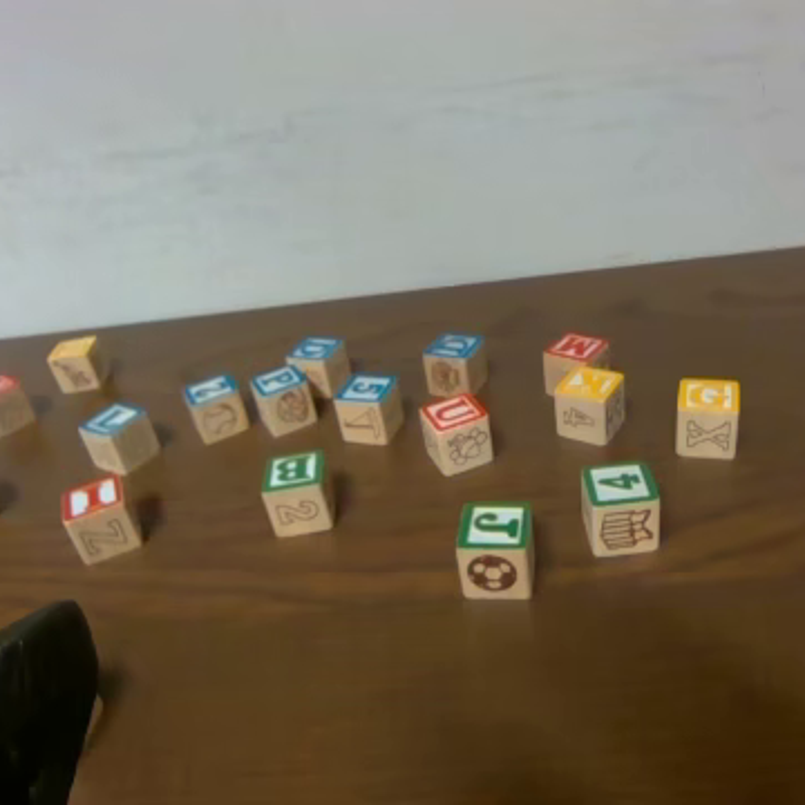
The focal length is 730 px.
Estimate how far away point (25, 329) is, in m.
0.66
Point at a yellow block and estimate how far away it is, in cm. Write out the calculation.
Position in the image: (705, 394)
Edges: (681, 394), (739, 398)
Size in pixels = sqrt((739 - 681)^2 + (398 - 394)^2) = 58 px
Physical size ≈ 2.9 cm
Distance from the camera = focal length * physical size / size in pixels = 730 * 2.9 / 58 = 36.5 cm
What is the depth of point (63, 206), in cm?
59.9
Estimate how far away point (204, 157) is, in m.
0.57
